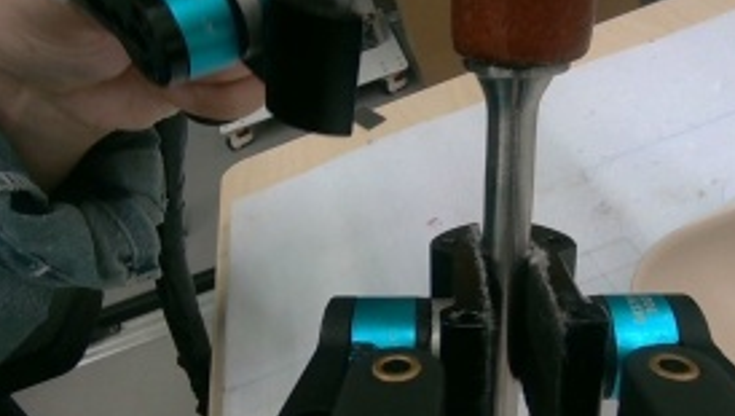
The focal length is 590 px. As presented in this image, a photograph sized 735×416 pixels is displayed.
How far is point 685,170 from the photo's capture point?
13.25 inches

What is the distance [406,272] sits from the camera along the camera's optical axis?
353 mm

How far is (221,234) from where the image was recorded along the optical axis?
46.2 cm

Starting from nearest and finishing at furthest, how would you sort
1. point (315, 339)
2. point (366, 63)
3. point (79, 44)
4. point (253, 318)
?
point (79, 44), point (315, 339), point (253, 318), point (366, 63)

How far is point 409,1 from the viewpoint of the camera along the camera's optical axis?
5.861 ft

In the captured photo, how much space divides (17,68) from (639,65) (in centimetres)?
41.4

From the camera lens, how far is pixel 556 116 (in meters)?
0.430

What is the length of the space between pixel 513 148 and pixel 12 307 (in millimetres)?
263

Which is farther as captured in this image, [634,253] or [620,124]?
[620,124]

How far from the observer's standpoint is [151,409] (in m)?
1.294

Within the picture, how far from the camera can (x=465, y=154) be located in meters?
0.433

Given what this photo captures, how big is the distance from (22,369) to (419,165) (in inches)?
11.26

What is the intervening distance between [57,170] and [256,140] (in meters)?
1.846

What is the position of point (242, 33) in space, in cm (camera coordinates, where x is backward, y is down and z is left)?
(-10.0, -2.8, 2.0)

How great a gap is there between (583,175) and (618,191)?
2.8 cm

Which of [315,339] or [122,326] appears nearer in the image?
[315,339]

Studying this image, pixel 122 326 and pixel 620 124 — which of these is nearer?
pixel 620 124

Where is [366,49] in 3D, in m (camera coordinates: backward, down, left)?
(-2.173, -0.570, -0.004)

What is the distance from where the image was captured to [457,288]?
86 millimetres

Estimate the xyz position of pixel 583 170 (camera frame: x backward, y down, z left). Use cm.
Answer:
(-37.0, -2.5, -14.1)

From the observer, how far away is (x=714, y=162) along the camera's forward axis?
33.3 cm

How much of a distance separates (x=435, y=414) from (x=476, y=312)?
0.076 ft

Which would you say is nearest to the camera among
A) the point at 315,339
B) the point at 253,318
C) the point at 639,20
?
the point at 315,339
